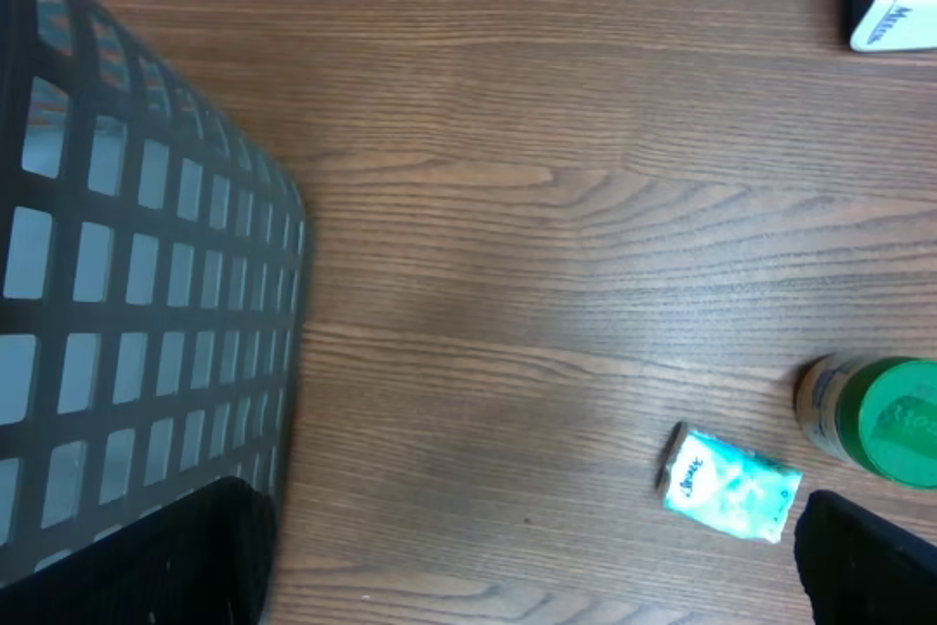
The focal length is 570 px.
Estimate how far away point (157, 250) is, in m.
0.22
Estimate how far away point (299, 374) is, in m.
0.40
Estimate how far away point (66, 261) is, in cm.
17.4
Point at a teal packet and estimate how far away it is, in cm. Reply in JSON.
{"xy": [726, 486], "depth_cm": 34.3}
